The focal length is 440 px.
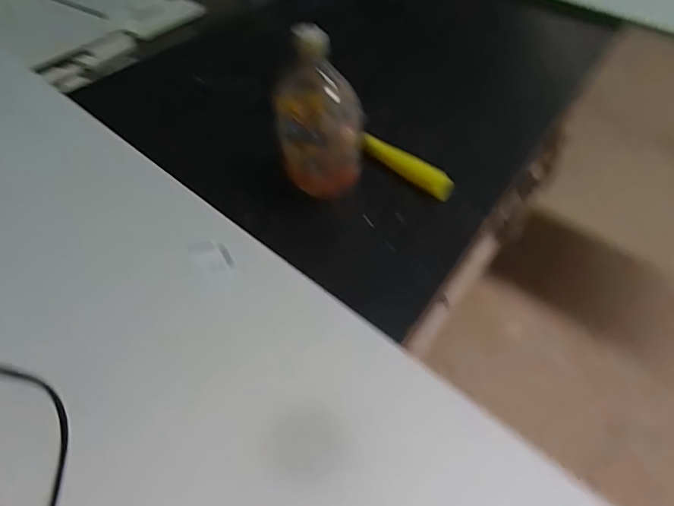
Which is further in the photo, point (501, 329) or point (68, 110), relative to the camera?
point (501, 329)

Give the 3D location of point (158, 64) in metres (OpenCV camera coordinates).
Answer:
(-0.276, -0.290, 0.685)

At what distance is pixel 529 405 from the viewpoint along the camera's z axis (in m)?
1.415

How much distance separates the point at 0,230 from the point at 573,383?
163.7 cm

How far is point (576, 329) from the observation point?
4.818 ft

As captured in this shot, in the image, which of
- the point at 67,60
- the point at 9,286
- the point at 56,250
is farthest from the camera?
the point at 67,60

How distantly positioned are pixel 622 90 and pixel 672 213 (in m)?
0.426

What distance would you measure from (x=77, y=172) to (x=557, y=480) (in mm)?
807

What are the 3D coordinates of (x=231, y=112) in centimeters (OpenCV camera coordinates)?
(-16.4, -22.0, 69.3)

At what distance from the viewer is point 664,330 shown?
143.4 centimetres

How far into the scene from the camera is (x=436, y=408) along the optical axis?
412 millimetres

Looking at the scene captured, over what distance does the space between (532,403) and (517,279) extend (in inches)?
15.70

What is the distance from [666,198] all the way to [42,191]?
1699 mm

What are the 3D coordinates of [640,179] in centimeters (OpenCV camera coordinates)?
(96.6, -23.3, 141.0)

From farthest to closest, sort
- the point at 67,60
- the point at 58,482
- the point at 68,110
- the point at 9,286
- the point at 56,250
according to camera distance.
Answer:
the point at 67,60, the point at 9,286, the point at 56,250, the point at 68,110, the point at 58,482

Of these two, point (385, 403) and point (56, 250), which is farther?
point (56, 250)

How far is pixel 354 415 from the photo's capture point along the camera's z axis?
1.441ft

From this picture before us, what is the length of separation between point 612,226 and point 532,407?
25.34 inches

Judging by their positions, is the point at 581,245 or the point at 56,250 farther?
the point at 581,245

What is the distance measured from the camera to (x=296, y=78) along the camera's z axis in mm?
557

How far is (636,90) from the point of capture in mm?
1316

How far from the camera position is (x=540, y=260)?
145.4 centimetres

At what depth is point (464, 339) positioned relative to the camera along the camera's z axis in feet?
4.640
